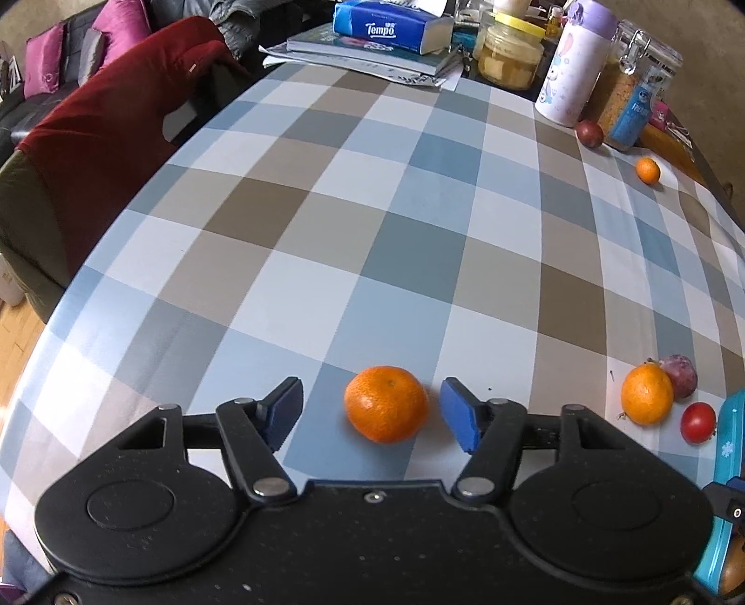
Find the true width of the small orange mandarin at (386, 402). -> 42 mm.
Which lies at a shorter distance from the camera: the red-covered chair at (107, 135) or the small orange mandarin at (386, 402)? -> The small orange mandarin.
